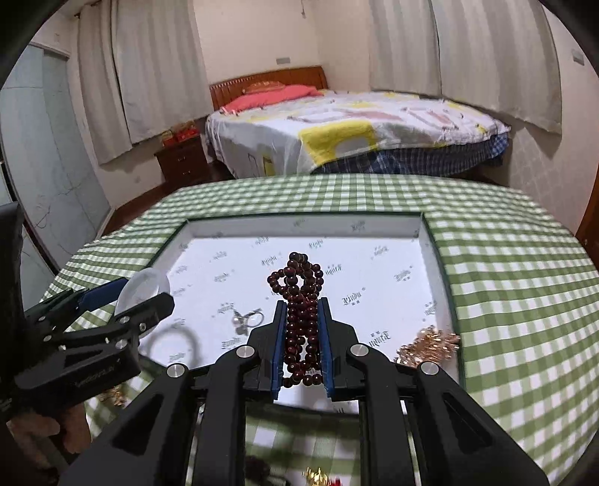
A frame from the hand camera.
Distance of the tray @ x=399, y=299 from the lens?
A) 10.7 cm B) 36.1 cm C) 5.9 cm D) 19.7 cm

D) 19.7 cm

Distance of the point at x=411, y=142 from the lens?
A) 60.6 cm B) 38.9 cm

A) 60.6 cm

Distance of the point at x=410, y=172 from the lens?
A) 66.4 cm B) 31.0 cm

A) 66.4 cm

Distance of the point at x=212, y=233 from the lens?
A) 32.3 cm B) 18.2 cm

A) 32.3 cm

Distance of the point at x=324, y=202 from the lens?
A) 38.7 cm B) 25.6 cm

A) 38.7 cm

Distance of the point at x=138, y=110 from the lens?
A) 96.2 cm B) 226.8 cm C) 147.7 cm

C) 147.7 cm

Between the tray @ x=399, y=299 and the point at x=301, y=191, how far is it?
A) 6.7 cm B) 3.1 cm C) 30.3 cm D) 14.2 cm

C) 30.3 cm

Ranking the point at x=256, y=342 and the point at x=301, y=191 by distance from the camera, which comes out farther?
A) the point at x=301, y=191 B) the point at x=256, y=342

A) the point at x=301, y=191

